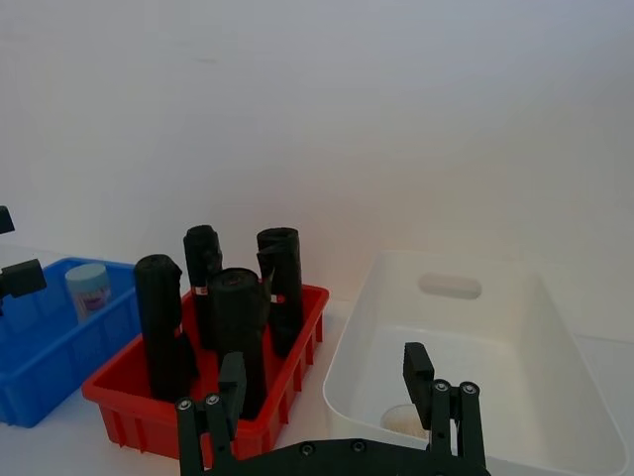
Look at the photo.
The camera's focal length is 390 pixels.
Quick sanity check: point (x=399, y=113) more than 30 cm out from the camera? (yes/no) Yes.
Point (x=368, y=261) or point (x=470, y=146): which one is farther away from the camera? Point (x=368, y=261).
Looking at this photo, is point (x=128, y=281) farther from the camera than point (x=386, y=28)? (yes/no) Yes.
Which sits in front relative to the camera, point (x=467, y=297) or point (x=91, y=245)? Point (x=467, y=297).
